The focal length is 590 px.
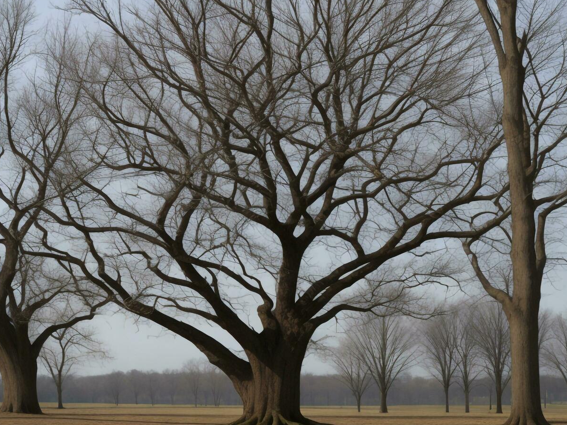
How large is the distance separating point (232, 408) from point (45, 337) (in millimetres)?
26366

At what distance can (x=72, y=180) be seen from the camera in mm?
13530

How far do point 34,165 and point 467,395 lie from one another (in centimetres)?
3210

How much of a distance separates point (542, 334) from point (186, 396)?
51.3 meters

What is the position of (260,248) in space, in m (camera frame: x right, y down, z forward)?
(-0.59, 0.92, 15.31)

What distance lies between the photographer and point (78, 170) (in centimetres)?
1367

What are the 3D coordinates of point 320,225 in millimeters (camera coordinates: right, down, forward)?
(955, 329, 15273)

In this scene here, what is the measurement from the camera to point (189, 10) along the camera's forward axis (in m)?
11.8

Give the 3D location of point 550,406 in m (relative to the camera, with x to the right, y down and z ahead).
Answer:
(26.53, 19.31, 59.25)

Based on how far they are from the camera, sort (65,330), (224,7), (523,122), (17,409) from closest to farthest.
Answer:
(224,7) → (523,122) → (17,409) → (65,330)

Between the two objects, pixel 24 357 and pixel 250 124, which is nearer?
pixel 250 124

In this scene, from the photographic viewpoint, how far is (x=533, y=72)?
1679cm

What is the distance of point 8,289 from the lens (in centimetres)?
2119

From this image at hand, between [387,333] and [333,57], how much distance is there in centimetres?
2728

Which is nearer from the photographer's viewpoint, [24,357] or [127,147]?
[127,147]

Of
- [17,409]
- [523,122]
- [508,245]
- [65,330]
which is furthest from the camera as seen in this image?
[65,330]

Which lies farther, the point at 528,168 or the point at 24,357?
the point at 24,357

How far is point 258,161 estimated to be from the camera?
13792 mm

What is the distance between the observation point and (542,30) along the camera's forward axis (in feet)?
53.4

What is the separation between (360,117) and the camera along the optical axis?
567 inches

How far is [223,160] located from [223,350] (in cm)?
503

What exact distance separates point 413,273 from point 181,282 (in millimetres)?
6247

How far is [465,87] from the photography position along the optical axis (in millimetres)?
13932
